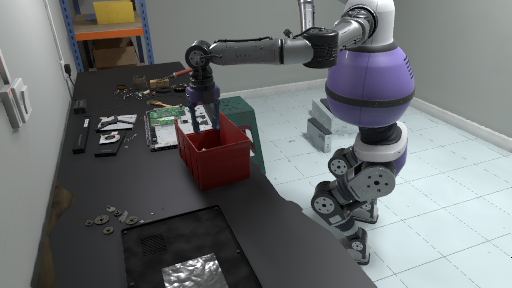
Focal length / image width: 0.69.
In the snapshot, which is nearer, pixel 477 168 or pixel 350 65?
pixel 350 65

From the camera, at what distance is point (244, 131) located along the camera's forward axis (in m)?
2.55

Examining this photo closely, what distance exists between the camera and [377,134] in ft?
4.92

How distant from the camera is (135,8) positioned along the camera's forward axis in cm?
288.3

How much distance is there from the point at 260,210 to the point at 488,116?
2.61 m

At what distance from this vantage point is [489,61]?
2.66m

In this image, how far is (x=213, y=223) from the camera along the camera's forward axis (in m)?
0.84

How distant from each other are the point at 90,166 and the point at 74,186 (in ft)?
0.35

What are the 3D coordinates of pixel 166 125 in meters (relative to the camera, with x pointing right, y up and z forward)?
(-0.332, 0.069, 1.323)

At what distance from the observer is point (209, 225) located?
0.83m

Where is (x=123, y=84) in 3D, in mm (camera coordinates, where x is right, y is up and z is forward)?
(-674, 303, 1812)

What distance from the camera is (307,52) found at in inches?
35.77

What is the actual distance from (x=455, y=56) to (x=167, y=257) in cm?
299.4

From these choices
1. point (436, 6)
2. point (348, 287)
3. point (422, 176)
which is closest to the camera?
point (348, 287)

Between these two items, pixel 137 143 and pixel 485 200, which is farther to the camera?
pixel 485 200

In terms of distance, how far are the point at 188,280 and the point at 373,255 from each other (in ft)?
4.28

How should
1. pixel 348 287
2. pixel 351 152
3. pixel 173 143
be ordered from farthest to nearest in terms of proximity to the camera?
pixel 351 152
pixel 173 143
pixel 348 287

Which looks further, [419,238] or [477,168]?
[477,168]

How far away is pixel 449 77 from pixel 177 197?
9.392ft

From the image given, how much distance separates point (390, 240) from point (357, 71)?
0.97m

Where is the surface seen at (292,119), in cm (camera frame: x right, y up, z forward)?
(33.2, 22.3, 324.4)

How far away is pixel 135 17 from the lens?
8.360 ft

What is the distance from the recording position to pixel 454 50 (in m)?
2.92
